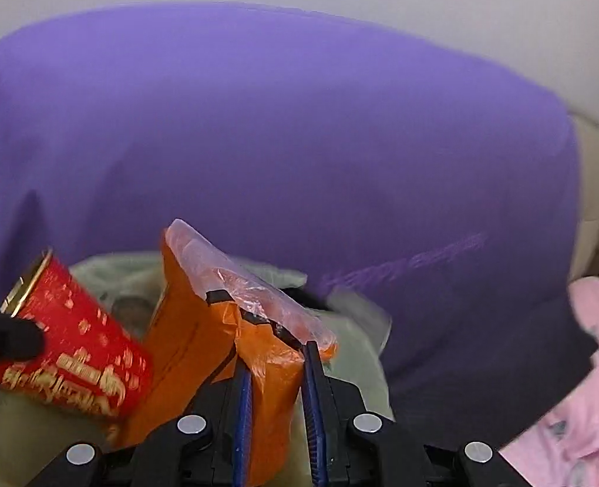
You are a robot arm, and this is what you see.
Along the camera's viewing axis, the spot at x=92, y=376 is 12.7 centimetres out.
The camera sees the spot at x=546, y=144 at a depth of 51.6 centimetres.
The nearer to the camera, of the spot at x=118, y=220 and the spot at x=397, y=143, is the spot at x=118, y=220.
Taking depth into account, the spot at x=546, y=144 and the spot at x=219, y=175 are 56.7 centimetres apart.
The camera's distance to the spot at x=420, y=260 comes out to 42.7 centimetres.
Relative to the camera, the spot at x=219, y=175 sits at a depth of 27.9 centimetres.
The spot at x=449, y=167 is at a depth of 40.9 centimetres.
